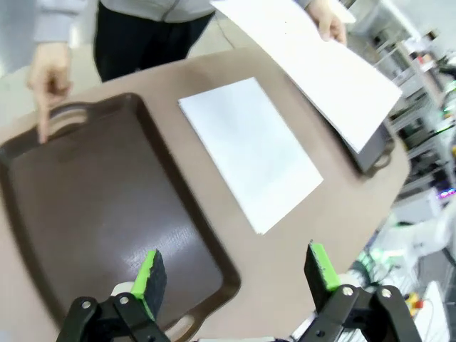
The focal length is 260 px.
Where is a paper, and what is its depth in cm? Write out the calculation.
Position in the image: (265, 167)
Opposite edges: (218, 88), (291, 209)
Size in pixels = √((291 − 218)² + (209 − 88)²) = 141 px
True size ≈ 30.0 cm
Depth = focal length × true size ÷ size in pixels = 260 × 30.0 ÷ 141 = 55.3 cm
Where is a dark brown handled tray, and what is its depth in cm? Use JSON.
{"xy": [98, 196], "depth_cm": 36.4}
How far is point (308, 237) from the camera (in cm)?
50.4
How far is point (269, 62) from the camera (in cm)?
64.7
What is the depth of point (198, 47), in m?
1.774
